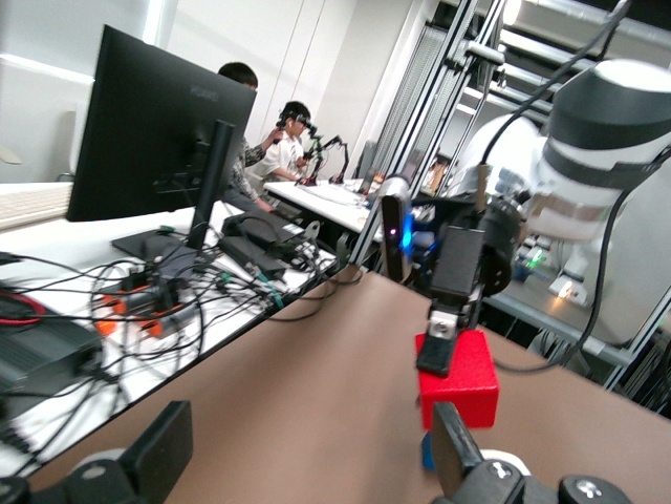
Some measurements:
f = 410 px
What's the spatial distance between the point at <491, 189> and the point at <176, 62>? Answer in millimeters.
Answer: Around 629 millimeters, point to point.
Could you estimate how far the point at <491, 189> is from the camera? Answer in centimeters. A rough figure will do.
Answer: Roughly 43 centimeters from the viewpoint.
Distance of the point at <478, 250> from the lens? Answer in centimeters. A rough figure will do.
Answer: Estimated at 35 centimeters.
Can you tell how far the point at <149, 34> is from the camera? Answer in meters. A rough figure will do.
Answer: 2.31 meters, roughly.
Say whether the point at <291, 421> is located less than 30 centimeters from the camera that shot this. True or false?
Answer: false
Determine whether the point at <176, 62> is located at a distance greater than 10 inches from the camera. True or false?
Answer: true
